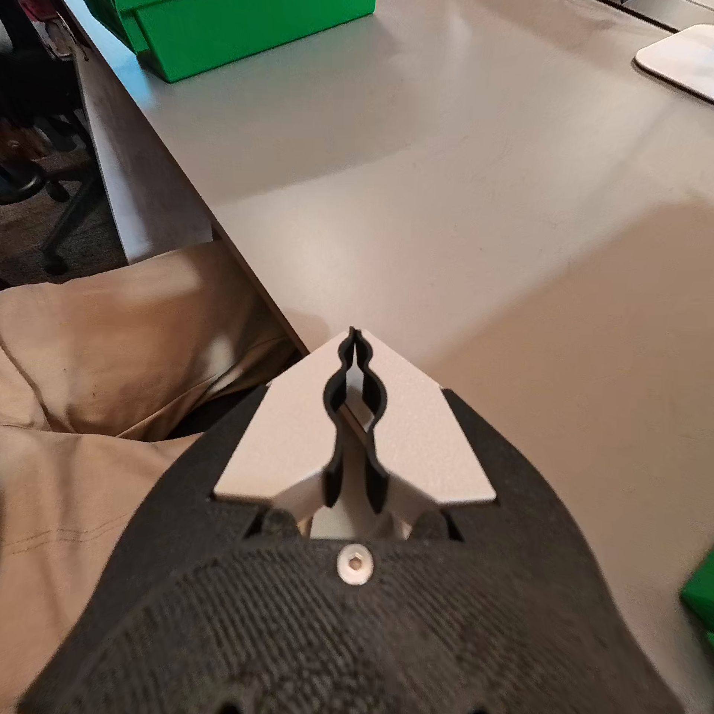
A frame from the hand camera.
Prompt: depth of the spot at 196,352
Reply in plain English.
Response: The camera is separated from the spot at 196,352 by 33.7 centimetres.

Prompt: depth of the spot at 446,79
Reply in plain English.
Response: The camera is separated from the spot at 446,79 by 30.3 centimetres.

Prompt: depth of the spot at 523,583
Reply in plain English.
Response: The camera is separated from the spot at 523,583 by 4.8 centimetres.

